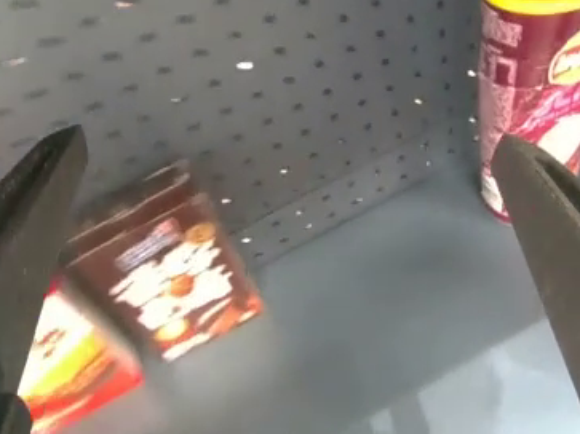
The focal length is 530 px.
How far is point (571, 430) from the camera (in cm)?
32.0
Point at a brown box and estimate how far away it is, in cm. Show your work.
Pixel: (157, 267)
Endpoints: (96, 302), (224, 234)
Span in pixels = sqrt((224 - 96)**2 + (302 - 234)**2) = 145 px
True span ~ 10.1 cm
Depth = focal length * true span / span in pixels = 530 * 10.1 / 145 = 36.9 cm
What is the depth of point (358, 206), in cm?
47.5
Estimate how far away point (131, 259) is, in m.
0.352
